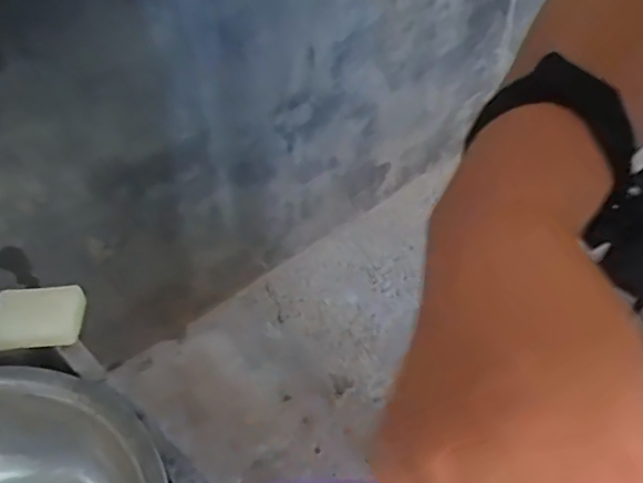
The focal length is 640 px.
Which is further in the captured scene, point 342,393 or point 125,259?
point 342,393

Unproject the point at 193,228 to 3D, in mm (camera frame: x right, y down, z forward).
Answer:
(-221, -22, 1121)

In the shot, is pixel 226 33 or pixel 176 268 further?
pixel 176 268

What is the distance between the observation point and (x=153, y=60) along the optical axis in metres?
0.884

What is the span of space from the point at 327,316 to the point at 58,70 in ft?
2.341

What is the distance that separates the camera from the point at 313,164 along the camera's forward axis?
125.6cm

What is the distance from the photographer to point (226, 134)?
3.441 feet

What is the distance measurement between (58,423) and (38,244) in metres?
0.303

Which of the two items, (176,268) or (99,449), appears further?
(176,268)

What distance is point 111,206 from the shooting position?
955mm

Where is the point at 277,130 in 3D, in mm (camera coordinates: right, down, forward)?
(-77, -193, 1122)

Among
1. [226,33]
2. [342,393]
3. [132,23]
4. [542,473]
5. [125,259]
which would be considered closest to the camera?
[542,473]

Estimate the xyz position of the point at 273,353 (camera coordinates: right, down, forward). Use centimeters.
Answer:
(-9.1, 21.5, 123.8)

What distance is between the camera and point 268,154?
114.3 cm

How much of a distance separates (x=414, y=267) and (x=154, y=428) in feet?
2.915

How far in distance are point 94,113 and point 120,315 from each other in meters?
0.377

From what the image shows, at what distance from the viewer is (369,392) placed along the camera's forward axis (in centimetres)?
117.4

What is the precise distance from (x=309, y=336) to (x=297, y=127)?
41.1 centimetres

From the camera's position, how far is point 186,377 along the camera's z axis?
3.828 feet

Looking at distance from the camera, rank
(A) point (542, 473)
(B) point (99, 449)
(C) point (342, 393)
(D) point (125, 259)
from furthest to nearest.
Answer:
(C) point (342, 393) > (D) point (125, 259) > (B) point (99, 449) > (A) point (542, 473)

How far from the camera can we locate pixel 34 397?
69.7cm

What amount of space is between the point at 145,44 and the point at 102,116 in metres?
0.114

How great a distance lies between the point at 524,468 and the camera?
0.475ft
